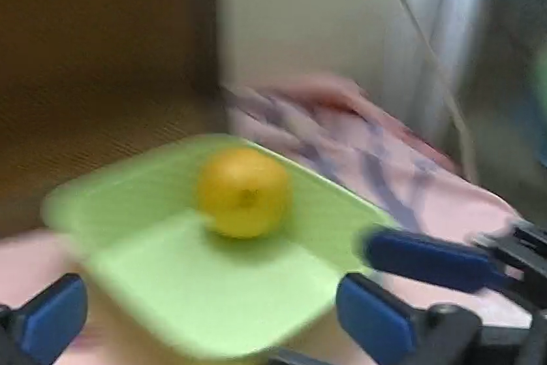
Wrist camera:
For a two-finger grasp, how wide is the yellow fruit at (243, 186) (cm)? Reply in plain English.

The yellow fruit at (243, 186) is approximately 6.8 centimetres in width.

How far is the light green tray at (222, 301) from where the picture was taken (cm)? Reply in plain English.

The light green tray at (222, 301) lies at roughly 31.8 centimetres from the camera.

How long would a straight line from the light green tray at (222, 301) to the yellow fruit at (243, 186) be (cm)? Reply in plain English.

Straight-line distance, the light green tray at (222, 301) to the yellow fruit at (243, 186): 8.0 centimetres.

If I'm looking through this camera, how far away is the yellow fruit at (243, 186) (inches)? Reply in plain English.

In this image, the depth of the yellow fruit at (243, 186) is roughly 13.2 inches.

